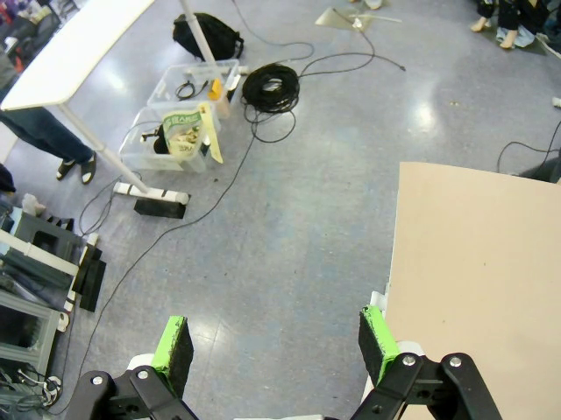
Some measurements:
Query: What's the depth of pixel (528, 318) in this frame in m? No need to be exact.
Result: about 0.3 meters
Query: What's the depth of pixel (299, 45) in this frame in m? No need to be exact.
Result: about 1.9 meters
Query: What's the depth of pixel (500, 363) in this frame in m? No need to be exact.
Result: about 0.3 meters
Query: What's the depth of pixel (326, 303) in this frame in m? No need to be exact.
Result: about 1.2 meters
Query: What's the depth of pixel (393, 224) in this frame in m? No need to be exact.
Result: about 1.3 meters
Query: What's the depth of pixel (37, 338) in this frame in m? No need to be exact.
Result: about 1.4 meters
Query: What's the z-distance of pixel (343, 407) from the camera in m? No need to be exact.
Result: about 1.1 meters
